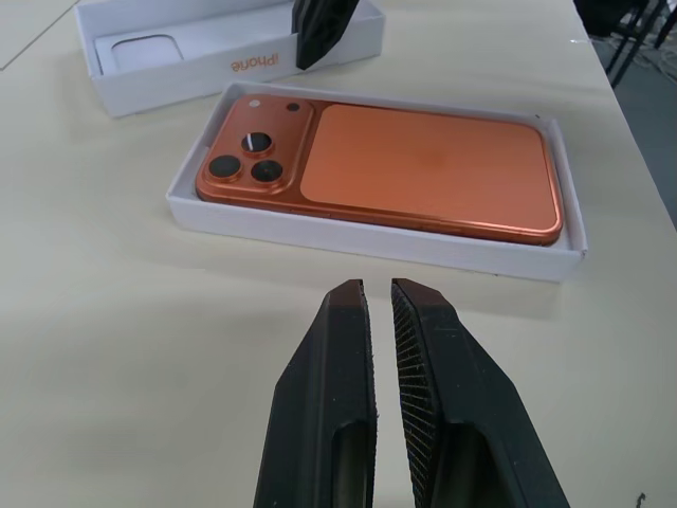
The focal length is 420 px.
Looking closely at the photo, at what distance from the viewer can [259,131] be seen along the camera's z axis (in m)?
0.201

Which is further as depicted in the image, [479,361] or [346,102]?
[346,102]

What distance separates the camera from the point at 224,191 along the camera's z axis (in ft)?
0.590

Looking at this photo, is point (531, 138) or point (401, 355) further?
point (531, 138)

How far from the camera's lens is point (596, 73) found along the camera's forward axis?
0.923 feet

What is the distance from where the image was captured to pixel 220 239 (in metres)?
0.191

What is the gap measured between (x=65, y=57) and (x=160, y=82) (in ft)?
0.331

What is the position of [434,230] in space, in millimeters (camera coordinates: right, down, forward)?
(39, -11, 172)

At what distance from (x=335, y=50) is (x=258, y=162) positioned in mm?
122

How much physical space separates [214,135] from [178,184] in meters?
0.040

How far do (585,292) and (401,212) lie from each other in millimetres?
88

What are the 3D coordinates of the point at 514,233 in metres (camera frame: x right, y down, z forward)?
(0.071, -0.009, 0.168)

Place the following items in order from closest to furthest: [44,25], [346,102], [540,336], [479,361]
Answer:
1. [479,361]
2. [540,336]
3. [346,102]
4. [44,25]

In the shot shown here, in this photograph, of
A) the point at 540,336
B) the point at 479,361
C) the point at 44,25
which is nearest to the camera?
the point at 479,361

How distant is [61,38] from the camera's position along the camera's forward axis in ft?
0.971

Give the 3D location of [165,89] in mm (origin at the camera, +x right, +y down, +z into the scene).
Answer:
(-101, -97, 241)

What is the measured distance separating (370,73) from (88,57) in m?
0.171

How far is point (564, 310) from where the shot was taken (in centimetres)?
17.4

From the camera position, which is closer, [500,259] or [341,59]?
[500,259]

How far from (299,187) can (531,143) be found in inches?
4.50

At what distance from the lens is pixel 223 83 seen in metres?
0.251

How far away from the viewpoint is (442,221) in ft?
0.557

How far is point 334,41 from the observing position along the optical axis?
0.241 m
